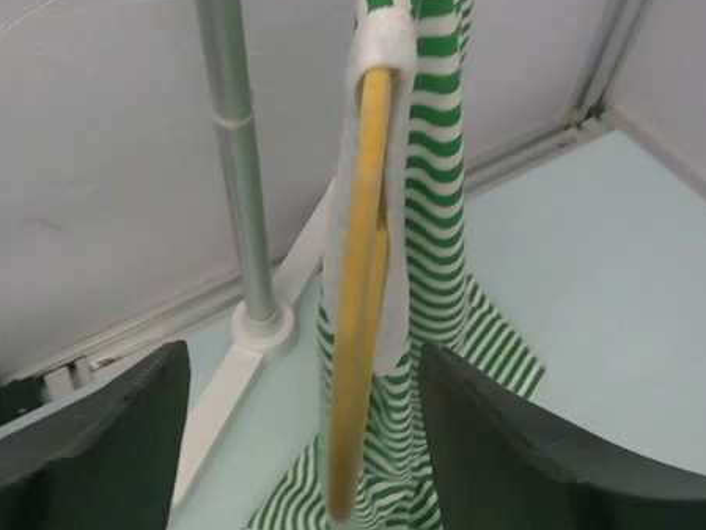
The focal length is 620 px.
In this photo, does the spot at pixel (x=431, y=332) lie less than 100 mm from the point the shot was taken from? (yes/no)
no

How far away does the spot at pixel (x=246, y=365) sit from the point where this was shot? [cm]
51.0 cm

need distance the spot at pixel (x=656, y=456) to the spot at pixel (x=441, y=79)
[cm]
45.2 cm

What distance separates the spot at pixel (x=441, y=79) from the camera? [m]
0.153 m

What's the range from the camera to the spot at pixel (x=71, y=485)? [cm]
7.6 cm

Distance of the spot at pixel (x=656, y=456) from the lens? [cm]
49.6 cm

